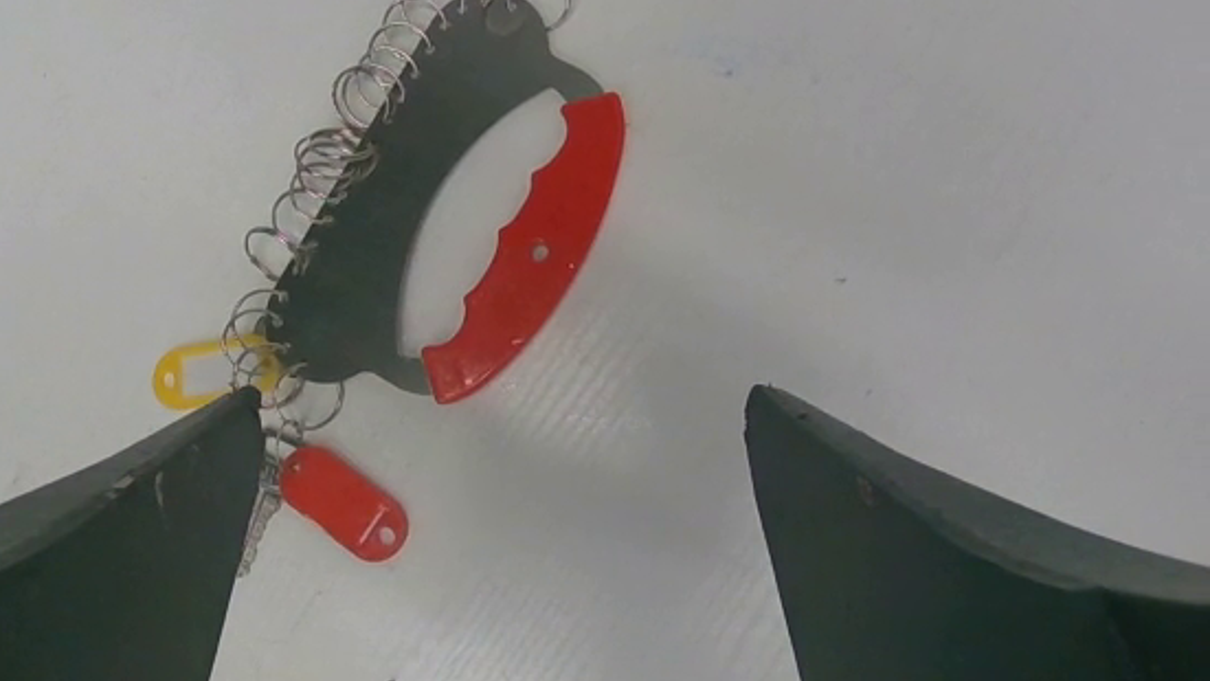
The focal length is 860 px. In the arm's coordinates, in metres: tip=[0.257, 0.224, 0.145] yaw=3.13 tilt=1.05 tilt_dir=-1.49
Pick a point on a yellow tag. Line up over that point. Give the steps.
Yellow tag: pixel (167, 381)
Spot straight below the gripper: (574, 428)
Offset right in the picture ≈ -0.144 m
Offset up in the picture ≈ 0.017 m
Picture right, in the arm's axes = (cos(yaw), sin(yaw)) = (cos(3.13), sin(3.13)) = (-1.000, 0.012)
Picture up, in the arm's axes = (-sin(yaw), cos(yaw)) = (-0.012, -1.000)
Move = offset right × picture right + offset up × picture up = -0.144 × (-1.000, 0.012) + 0.017 × (-0.012, -1.000) = (0.144, -0.019) m
Target = tip + move = (0.257, 0.224) + (0.144, -0.019) = (0.401, 0.205) m
Distance to move = √(0.144² + (-0.019)²) = 0.145 m
Lined up before moving (within 0.02 m)? 0.145 ≥ 0.02, so no
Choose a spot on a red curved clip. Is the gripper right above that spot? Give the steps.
Red curved clip: pixel (543, 244)
Spot straight below the gripper: (574, 428)
Offset right in the picture ≈ -0.009 m
Offset up in the picture ≈ 0.061 m
Picture right, in the arm's axes = (cos(yaw), sin(yaw)) = (cos(3.13), sin(3.13)) = (-1.000, 0.012)
Picture up, in the arm's axes = (-sin(yaw), cos(yaw)) = (-0.012, -1.000)
Move = offset right × picture right + offset up × picture up = -0.009 × (-1.000, 0.012) + 0.061 × (-0.012, -1.000) = (0.008, -0.061) m
Target = tip + move = (0.257, 0.224) + (0.008, -0.061) = (0.265, 0.163) m
Distance to move = √(0.008² + (-0.061)²) = 0.062 m
Lined up (within 0.02 m)? 0.062 ≥ 0.02, so no
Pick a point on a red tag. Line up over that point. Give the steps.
Red tag: pixel (323, 486)
Spot straight below the gripper: (574, 428)
Offset right in the picture ≈ -0.084 m
Offset up in the picture ≈ -0.019 m
Picture right, in the arm's axes = (cos(yaw), sin(yaw)) = (cos(3.13), sin(3.13)) = (-1.000, 0.012)
Picture up, in the arm's axes = (-sin(yaw), cos(yaw)) = (-0.012, -1.000)
Move = offset right × picture right + offset up × picture up = -0.084 × (-1.000, 0.012) + (-0.019) × (-0.012, -1.000) = (0.084, 0.018) m
Target = tip + move = (0.257, 0.224) + (0.084, 0.018) = (0.341, 0.242) m
Distance to move = √(0.084² + 0.018²) = 0.086 m
Lined up before moving (within 0.02 m)? 0.086 ≥ 0.02, so no
